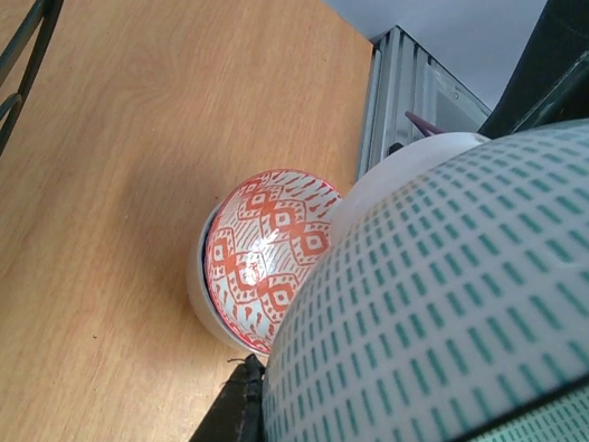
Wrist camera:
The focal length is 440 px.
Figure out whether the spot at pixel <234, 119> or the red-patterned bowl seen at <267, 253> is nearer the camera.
Looks like the red-patterned bowl seen at <267, 253>.

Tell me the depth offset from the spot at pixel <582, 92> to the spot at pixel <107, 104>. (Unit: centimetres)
About 16.7cm further away.

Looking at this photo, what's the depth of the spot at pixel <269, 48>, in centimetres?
Estimated at 45.0cm.

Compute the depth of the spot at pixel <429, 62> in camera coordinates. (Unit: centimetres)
That's 65.5cm.

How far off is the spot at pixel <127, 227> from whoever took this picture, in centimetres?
It's about 29.9cm away.

